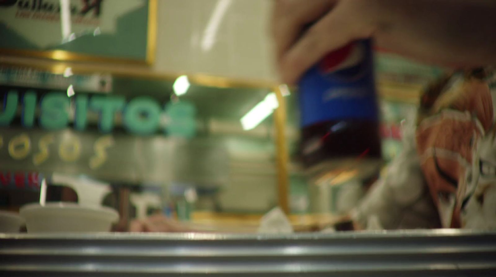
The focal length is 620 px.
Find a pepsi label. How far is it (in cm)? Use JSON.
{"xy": [341, 86], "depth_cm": 60.1}
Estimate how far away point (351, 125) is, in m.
0.603
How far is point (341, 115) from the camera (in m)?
0.600
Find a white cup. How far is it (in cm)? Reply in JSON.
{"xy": [68, 217], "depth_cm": 62.0}
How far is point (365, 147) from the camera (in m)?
0.609
